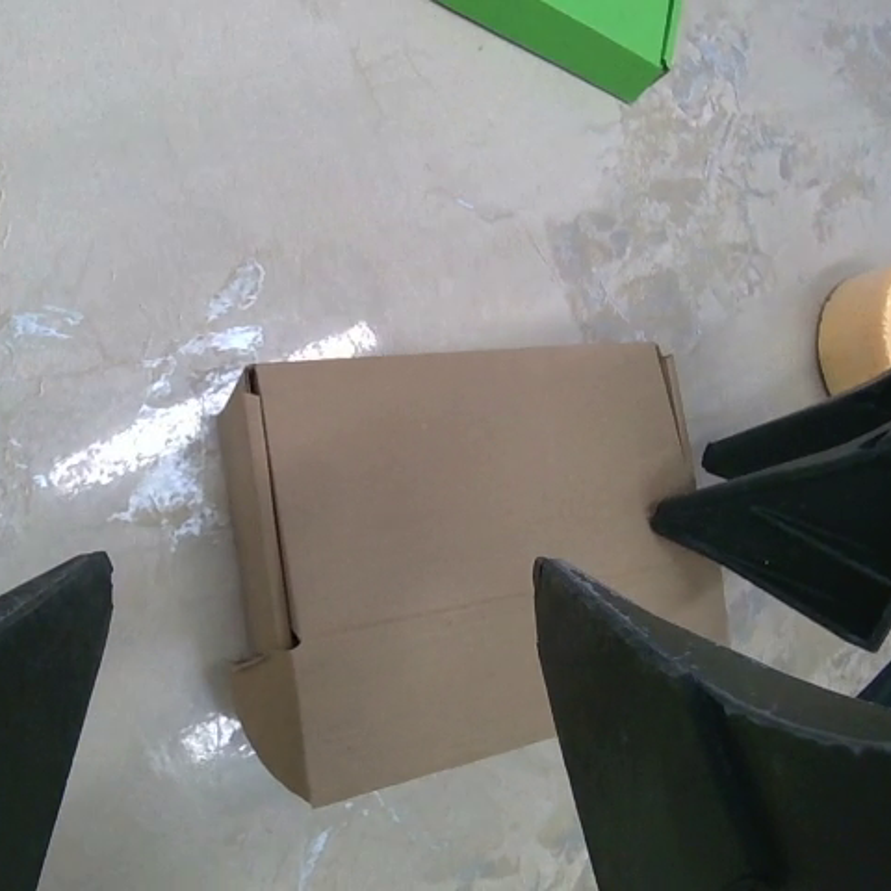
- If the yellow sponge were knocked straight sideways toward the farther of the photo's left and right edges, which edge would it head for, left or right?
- Left
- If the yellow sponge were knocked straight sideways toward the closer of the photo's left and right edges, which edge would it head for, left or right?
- Right
